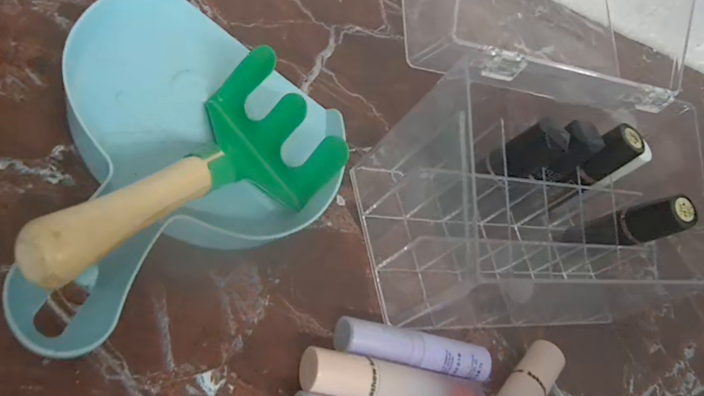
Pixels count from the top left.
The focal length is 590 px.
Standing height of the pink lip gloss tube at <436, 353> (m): 0.017
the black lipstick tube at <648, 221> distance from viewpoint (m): 0.326
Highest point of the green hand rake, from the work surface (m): 0.061
